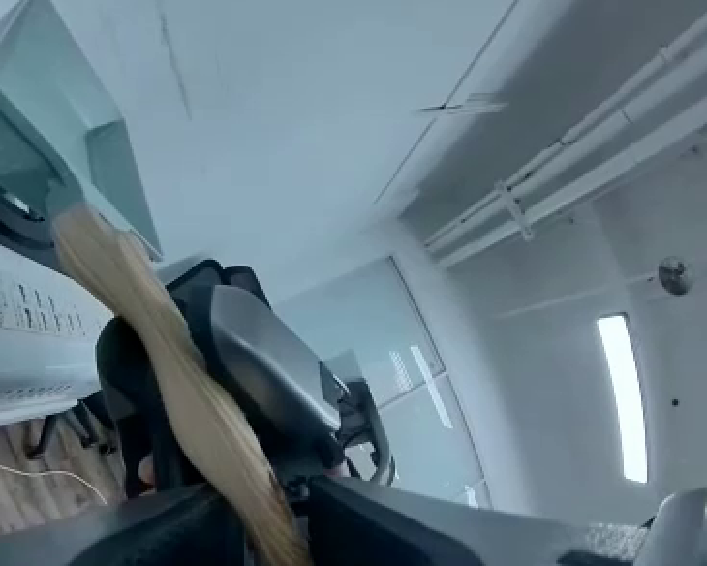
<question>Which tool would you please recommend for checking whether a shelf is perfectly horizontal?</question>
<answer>A spirit level.</answer>
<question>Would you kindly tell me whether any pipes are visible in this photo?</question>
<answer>Yes, there are white pipes running along the upper right.</answer>
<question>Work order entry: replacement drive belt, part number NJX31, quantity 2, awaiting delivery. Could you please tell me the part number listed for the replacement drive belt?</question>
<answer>The part number listed is NJX31.</answer>
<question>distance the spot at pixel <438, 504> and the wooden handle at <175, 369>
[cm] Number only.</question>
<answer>9</answer>
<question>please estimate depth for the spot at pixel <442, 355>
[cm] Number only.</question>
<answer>267</answer>
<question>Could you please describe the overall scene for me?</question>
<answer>This is a tilted indoor view of a room with pale walls, overhead fixtures and glass panels in the background. Dark and grey gripper parts fill the lower foreground, with a long, pale wooden piece extending up to the left. A patch of wood-look floor with a thin white cable shows at the lower left.</answer>
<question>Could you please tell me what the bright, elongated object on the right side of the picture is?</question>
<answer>It is a lit ceiling light.</answer>
